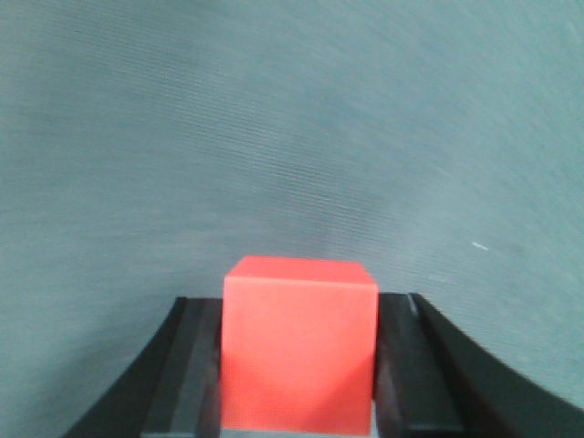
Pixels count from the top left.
line length the magnetic block at pixel (300,342) to the spot at pixel (268,159): 0.075 m
line length the spot at pixel (293,80) to the spot at pixel (401,15): 0.045 m
line length the spot at pixel (218,418) to the spot at pixel (127,399): 0.024 m
line length the spot at pixel (474,275) to the spot at pixel (417,90): 0.071 m
